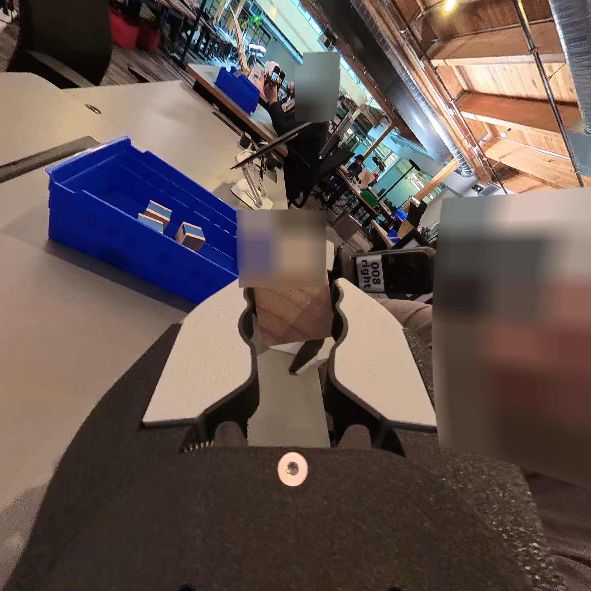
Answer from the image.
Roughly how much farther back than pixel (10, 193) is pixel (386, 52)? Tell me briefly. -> Estimated 428 cm.
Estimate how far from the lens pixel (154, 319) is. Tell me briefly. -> The depth is 36 cm.
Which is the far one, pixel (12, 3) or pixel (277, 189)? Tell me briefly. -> Farther: pixel (12, 3)
